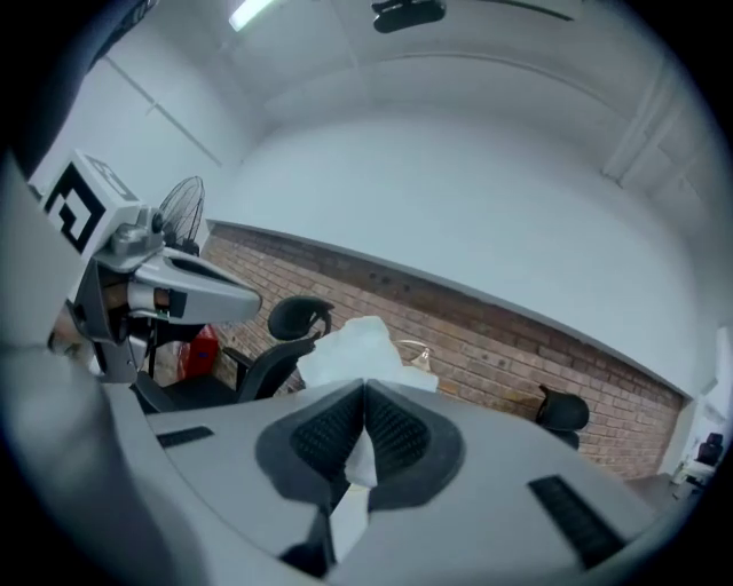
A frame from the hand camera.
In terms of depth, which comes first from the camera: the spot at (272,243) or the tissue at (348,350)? the tissue at (348,350)
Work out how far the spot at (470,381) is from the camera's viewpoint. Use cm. 63.8 cm
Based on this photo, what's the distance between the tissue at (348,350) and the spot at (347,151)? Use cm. 146.0 cm
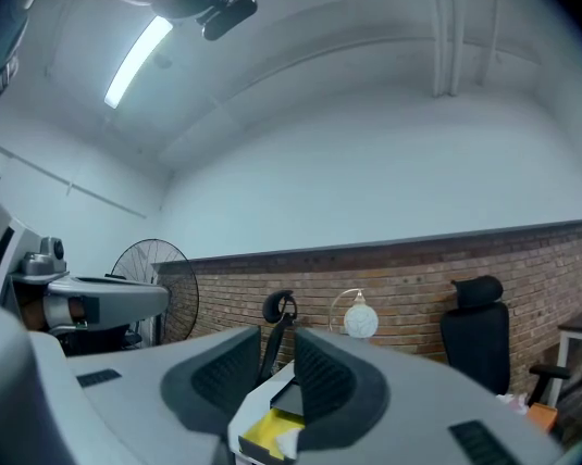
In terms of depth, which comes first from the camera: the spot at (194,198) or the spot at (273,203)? the spot at (273,203)
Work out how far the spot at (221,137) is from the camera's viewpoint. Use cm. 202.2 cm
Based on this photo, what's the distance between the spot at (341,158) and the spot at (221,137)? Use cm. 174.7 cm
